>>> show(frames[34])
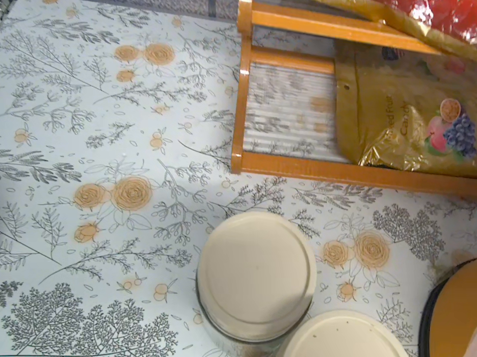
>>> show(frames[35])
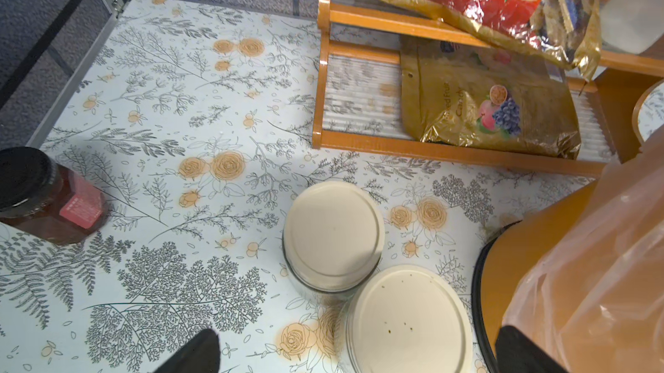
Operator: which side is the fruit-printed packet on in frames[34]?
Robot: right
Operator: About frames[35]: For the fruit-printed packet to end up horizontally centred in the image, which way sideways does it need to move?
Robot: left
